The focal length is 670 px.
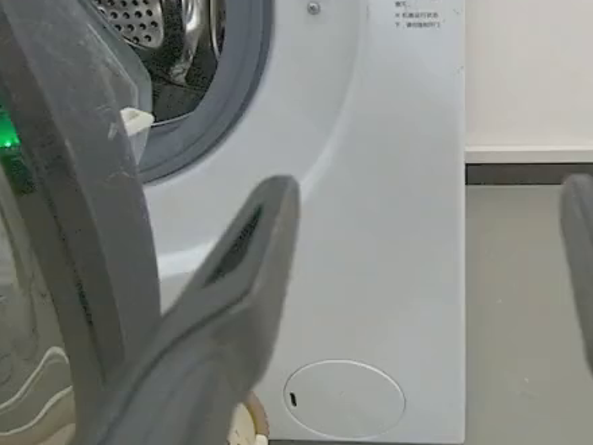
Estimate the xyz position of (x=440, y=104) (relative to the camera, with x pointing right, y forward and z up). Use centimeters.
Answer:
(9.8, 44.3, 8.1)

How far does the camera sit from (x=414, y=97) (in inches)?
17.52

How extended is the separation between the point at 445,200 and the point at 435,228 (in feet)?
0.089

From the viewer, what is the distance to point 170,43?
0.902 metres

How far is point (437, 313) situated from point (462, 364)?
6.5 cm

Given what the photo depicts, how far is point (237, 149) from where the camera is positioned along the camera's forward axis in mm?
522

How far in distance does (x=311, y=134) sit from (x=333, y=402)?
275mm

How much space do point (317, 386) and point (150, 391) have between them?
56.9 cm

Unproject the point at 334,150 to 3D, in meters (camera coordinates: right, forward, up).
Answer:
(0.028, 0.488, 0.053)

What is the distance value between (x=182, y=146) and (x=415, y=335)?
9.83 inches

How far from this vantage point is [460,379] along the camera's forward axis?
0.597m

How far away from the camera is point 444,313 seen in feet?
1.820

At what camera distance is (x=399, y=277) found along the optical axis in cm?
54.0

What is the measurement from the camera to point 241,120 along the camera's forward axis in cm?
50.9

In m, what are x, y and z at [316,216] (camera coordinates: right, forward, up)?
(0.015, 0.521, 0.005)

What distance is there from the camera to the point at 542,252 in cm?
90.3

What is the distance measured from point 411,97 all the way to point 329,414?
0.343 meters

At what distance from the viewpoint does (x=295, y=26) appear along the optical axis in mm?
455
